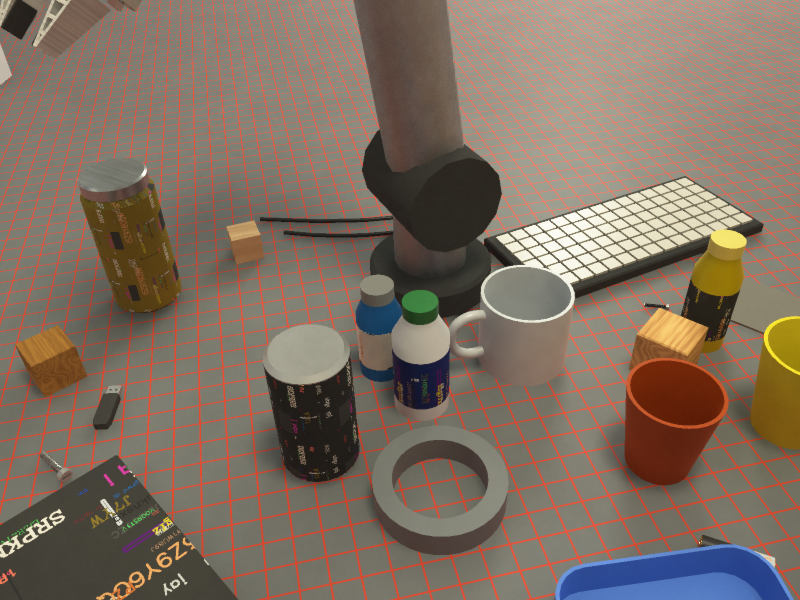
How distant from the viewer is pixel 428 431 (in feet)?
2.037

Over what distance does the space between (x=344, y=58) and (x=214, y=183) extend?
466 mm

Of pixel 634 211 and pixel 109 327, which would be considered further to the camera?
pixel 634 211

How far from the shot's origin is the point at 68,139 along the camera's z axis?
1123 mm

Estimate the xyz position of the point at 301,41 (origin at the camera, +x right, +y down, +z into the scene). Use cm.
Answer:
(-18.9, -49.5, 142.0)

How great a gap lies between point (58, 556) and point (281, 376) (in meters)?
0.210

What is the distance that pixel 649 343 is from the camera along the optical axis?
0.670 m

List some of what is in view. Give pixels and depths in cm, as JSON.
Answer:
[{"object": "cube", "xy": [668, 339], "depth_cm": 66.5}, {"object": "bottle", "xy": [376, 327], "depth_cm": 65.9}]

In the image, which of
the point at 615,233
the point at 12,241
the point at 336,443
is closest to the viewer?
the point at 336,443

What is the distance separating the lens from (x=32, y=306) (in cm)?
80.8

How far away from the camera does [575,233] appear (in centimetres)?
85.9

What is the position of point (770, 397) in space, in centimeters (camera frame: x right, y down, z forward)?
(30.2, 7.9, 60.5)

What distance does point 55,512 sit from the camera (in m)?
0.573

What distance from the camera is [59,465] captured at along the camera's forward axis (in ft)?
2.053

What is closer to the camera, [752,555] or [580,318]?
[752,555]

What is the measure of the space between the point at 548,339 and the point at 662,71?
2.607ft

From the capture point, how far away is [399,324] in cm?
61.9

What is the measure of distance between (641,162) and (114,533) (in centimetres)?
79.9
